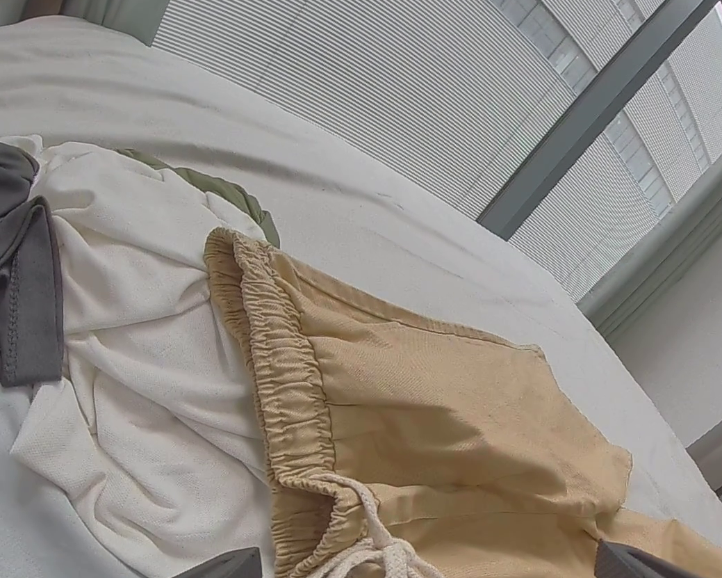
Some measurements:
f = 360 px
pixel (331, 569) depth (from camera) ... 10.7 centimetres
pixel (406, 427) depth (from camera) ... 16.0 centimetres
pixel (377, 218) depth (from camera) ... 57.3 centimetres
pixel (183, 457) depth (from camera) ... 12.9 centimetres
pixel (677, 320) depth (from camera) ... 152.5 centimetres
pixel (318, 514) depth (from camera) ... 13.4 centimetres
